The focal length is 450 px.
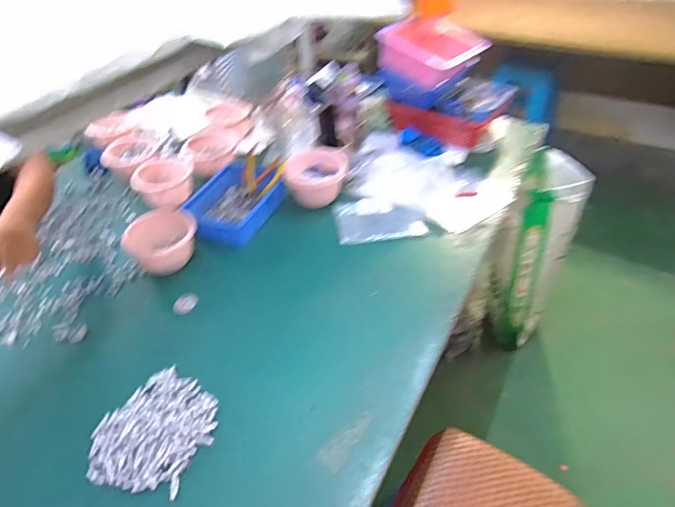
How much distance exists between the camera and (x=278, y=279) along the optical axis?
3.301 feet

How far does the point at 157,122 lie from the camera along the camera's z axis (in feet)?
4.681

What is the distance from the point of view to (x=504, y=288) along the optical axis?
1.651 meters

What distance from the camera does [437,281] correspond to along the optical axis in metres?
0.945

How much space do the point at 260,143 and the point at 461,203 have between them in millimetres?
645

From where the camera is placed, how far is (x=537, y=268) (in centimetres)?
156.8

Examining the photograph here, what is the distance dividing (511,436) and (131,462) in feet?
4.241

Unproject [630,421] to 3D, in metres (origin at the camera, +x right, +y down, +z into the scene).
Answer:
(1.031, 0.591, 1.668)

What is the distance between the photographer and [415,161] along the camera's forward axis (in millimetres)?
1302

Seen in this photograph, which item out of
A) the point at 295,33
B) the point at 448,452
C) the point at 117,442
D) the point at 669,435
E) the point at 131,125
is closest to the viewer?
the point at 117,442

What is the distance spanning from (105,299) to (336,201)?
0.580m

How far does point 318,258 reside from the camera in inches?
40.47

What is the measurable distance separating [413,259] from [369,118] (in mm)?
578

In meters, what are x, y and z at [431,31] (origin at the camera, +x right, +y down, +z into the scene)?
(0.272, -0.653, 1.334)

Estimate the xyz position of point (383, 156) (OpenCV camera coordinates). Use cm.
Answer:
(12.7, -27.6, 128.2)

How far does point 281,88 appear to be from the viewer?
135.1cm

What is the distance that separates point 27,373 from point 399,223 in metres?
0.826

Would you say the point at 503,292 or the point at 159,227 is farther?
the point at 503,292

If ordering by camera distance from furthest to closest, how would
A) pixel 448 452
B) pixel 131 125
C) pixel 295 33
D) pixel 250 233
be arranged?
pixel 131 125
pixel 250 233
pixel 448 452
pixel 295 33

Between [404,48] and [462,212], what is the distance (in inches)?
18.50

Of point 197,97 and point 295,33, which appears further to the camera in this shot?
point 197,97

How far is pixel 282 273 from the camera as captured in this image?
1018 millimetres
